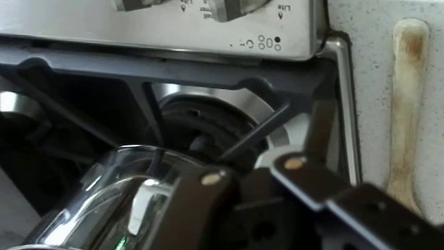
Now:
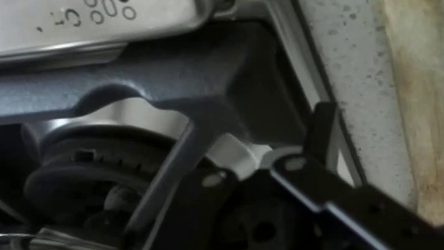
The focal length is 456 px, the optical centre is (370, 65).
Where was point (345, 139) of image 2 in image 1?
[355, 133]
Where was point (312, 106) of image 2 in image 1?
[343, 109]
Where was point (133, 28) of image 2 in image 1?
[276, 54]
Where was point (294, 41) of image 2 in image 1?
[344, 73]
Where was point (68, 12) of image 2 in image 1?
[248, 41]
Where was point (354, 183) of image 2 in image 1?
[353, 161]
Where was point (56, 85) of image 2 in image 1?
[227, 72]
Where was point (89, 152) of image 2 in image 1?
[195, 111]
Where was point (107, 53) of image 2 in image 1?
[257, 62]
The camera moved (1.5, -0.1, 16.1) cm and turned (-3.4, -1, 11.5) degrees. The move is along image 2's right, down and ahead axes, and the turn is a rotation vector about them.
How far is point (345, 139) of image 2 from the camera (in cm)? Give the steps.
In image 1: (355, 133)
Lens distortion: small
Without the rotation = (355, 133) rotated by (3.4, 1, -11.5) degrees = (374, 107)
Disparity in y = 107 - 139 = -32 px
Pixels from centre = 107 - 65 = 42 px
Depth = (focal length * move down - pixels from centre * move ahead) / disparity = (456 * (-0.1) - 42 * 16.1) / (-32) = (-45.6 - 676.2) / (-32) = -721.8 / (-32) = 22.6 cm
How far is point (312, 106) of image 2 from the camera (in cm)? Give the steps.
In image 1: (343, 109)
Lens distortion: small
Without the rotation = (343, 109) rotated by (3.4, 1, -11.5) degrees = (358, 86)
Disparity in x = 358 - 312 = 46 px
Pixels from centre = 358 - 370 = -12 px
Depth = (focal length * move right - pixels from centre * move ahead) / disparity = (456 * 1.5 - (-12) * 16.1) / 46 = (684 - (-193.2)) / 46 = 877.2 / 46 = 19.1 cm
